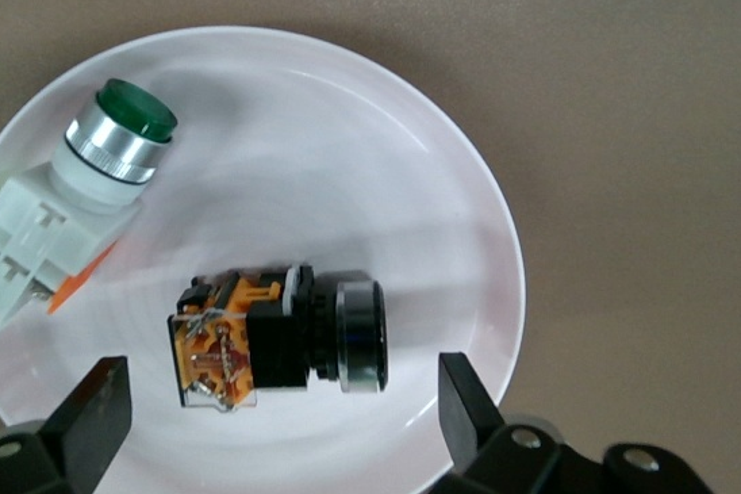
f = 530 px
How long is it, the green button? [millimeters] Answer in JSON. -> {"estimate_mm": 22}
What's the camera depth reading for the green button? [millimeters] Answer in JSON. -> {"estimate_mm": 146}
